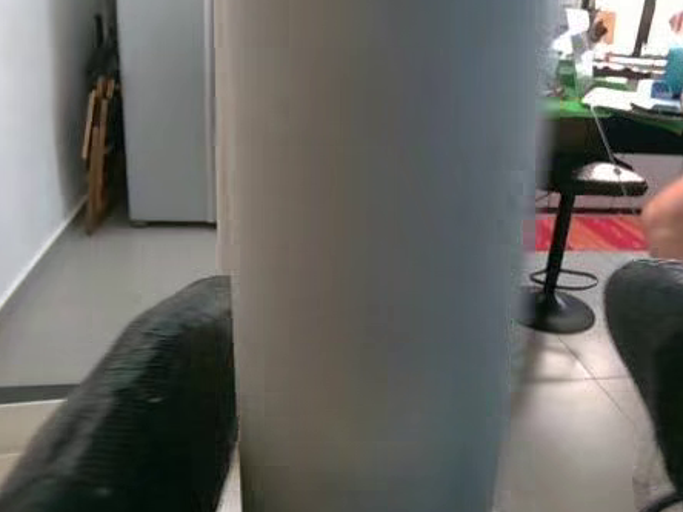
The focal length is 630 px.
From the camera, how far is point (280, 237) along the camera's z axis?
6.2cm

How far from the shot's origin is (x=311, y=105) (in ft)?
0.185

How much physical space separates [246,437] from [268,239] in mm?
26

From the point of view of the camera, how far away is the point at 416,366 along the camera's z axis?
0.063 meters

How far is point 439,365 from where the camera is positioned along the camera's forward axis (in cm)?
6.3

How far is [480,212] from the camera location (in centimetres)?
5.7

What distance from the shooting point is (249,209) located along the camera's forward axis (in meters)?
0.063

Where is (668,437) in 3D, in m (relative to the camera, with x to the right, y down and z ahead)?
(0.043, 0.024, 0.079)

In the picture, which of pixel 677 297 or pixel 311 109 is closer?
pixel 311 109

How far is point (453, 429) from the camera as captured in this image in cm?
6.6

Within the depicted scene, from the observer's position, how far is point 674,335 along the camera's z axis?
0.255 feet

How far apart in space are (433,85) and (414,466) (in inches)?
1.56

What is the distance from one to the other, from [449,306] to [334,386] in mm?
15

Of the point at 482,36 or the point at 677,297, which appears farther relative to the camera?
the point at 677,297

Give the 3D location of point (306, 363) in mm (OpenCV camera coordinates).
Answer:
(-3, 11, 66)

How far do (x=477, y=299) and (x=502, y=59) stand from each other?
0.023 m

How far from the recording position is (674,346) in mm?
78

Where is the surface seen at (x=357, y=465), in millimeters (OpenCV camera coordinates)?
(2, 22, 68)

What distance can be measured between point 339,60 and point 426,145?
11mm

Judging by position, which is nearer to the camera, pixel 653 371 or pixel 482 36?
pixel 482 36
